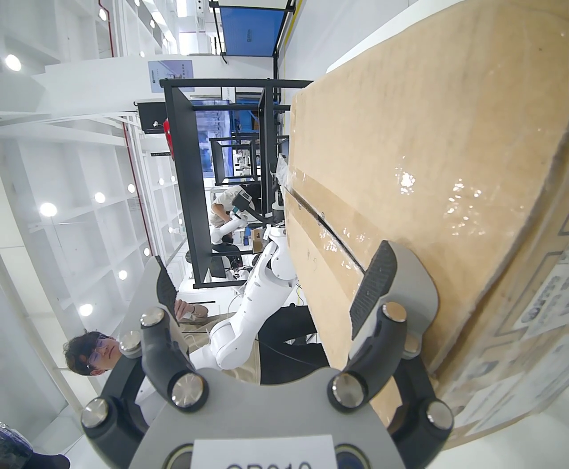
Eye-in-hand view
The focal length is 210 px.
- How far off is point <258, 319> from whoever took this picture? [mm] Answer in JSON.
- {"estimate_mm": 589}
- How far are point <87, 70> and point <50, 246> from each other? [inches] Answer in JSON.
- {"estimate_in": 106.6}
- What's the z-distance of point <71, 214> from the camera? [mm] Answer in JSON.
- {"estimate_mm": 3610}
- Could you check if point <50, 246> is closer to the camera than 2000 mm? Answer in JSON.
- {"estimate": false}
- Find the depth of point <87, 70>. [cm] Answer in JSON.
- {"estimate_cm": 272.7}
